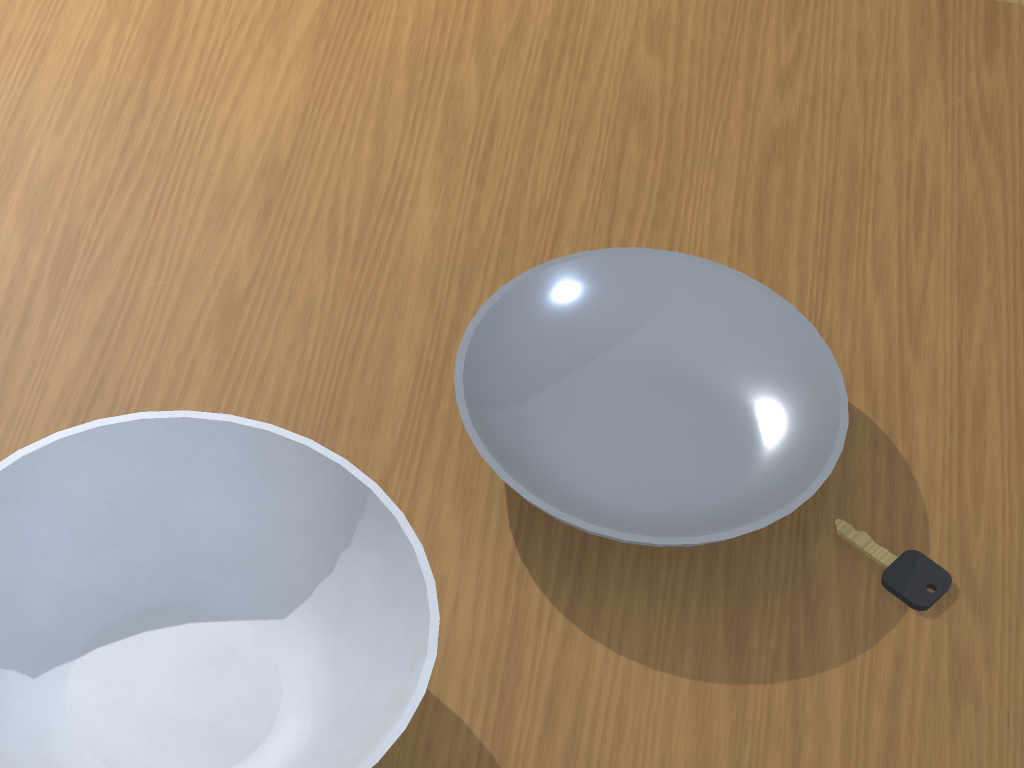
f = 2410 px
The key at (901, 570) lies at roughly 843 mm from the camera.
Going straight from the key at (901, 570) to the bowl at (651, 396) covers 113 mm.
The estimated depth of the bowl at (651, 396) from the camera is 886 mm.
The depth at the spot at pixel (143, 492) is 809 mm.
The Euclidean distance from the spot at pixel (756, 398) to the spot at pixel (57, 670) measures 274 mm.
The spot at pixel (506, 322) appears at a camera distance of 881 mm.
